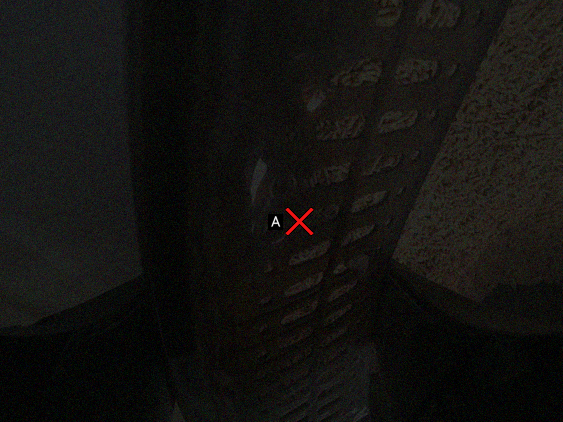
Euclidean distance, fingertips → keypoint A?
Something like 0.08 m.

